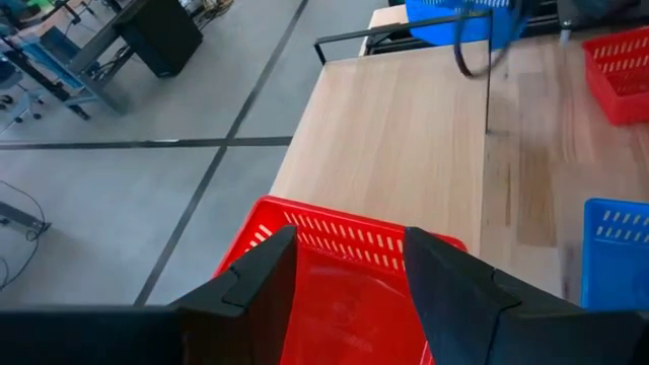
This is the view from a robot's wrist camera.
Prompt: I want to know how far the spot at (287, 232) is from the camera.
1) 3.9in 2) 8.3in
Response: 1)

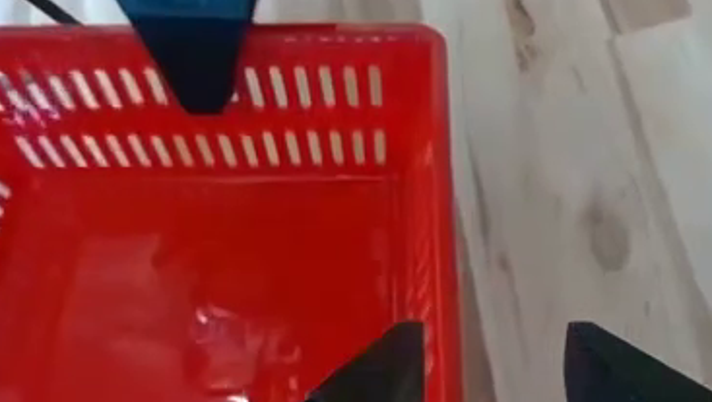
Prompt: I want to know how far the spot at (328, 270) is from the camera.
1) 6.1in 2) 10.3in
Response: 2)

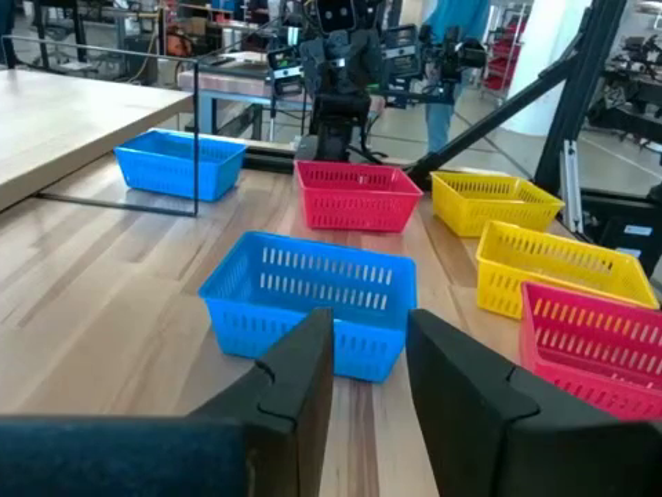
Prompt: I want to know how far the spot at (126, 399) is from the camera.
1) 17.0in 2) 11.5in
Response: 2)

